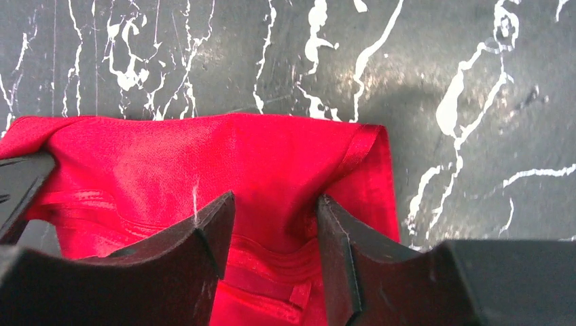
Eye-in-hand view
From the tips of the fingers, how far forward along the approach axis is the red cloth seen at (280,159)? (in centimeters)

1.5 cm.

